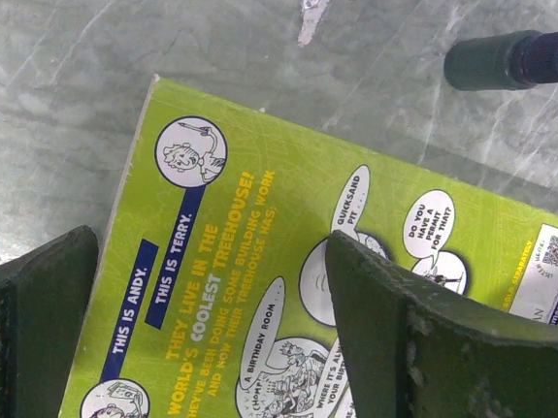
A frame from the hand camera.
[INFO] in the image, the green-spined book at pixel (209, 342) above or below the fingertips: below
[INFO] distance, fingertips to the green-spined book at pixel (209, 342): 1.5 in
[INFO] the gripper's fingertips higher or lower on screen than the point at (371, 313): higher
